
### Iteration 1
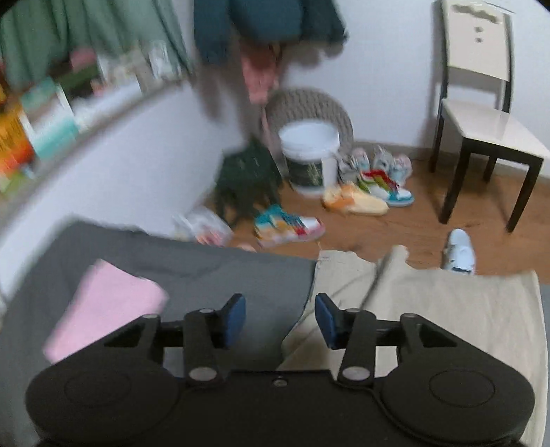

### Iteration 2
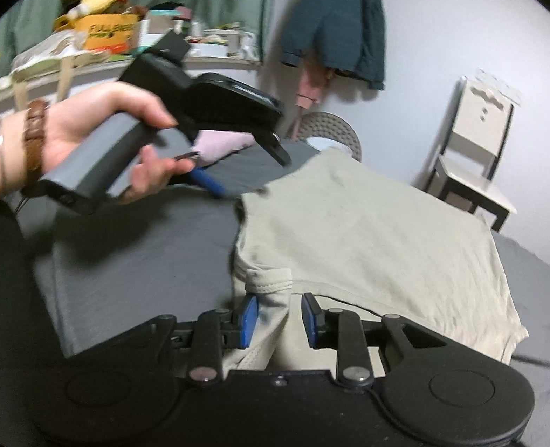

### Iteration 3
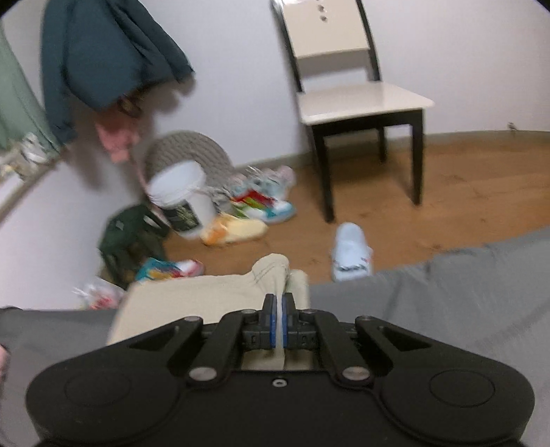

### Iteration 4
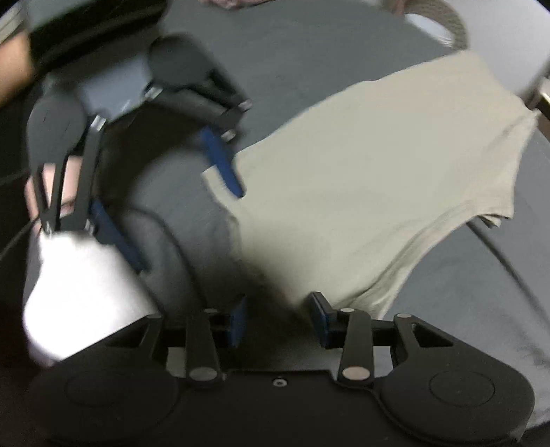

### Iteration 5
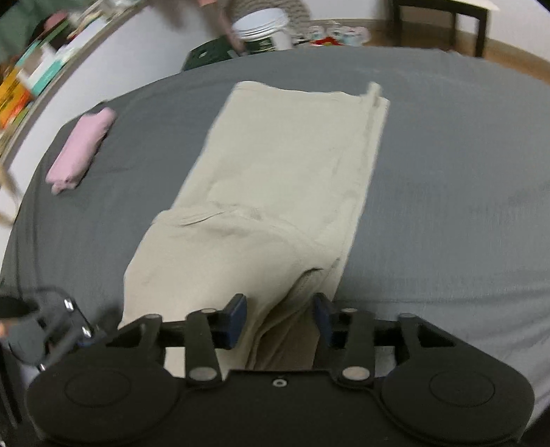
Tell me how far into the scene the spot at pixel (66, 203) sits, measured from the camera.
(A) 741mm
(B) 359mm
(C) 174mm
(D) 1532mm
B
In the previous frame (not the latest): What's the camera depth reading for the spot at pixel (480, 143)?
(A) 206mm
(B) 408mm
A
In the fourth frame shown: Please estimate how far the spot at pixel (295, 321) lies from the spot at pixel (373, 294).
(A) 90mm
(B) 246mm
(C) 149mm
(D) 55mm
D
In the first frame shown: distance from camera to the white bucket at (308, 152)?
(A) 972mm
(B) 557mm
A
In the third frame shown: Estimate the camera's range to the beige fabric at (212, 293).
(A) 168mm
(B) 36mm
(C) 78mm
A
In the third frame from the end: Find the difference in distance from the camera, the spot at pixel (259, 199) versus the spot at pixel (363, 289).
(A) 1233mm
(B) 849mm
B
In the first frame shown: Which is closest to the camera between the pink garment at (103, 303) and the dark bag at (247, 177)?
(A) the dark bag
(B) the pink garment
B
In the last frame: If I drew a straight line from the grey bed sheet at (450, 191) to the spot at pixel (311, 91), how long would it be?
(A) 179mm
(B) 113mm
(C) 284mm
A
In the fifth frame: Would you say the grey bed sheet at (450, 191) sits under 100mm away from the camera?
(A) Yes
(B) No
B
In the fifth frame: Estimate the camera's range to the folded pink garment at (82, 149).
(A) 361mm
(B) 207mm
A
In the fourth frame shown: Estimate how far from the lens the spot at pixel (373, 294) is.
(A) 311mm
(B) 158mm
B
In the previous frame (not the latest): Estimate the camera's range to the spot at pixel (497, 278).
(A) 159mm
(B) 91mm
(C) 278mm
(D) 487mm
A
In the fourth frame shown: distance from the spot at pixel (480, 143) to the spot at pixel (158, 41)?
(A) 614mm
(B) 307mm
B
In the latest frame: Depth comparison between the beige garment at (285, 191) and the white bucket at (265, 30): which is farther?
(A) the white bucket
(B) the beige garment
A
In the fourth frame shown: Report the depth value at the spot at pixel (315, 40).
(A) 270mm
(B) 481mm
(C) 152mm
A
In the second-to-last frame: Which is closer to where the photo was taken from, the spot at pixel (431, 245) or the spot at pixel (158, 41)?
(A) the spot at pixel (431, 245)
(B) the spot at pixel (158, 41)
B
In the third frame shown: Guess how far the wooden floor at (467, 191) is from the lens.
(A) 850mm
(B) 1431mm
A
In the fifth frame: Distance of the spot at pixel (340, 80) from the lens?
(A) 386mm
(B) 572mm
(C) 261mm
C
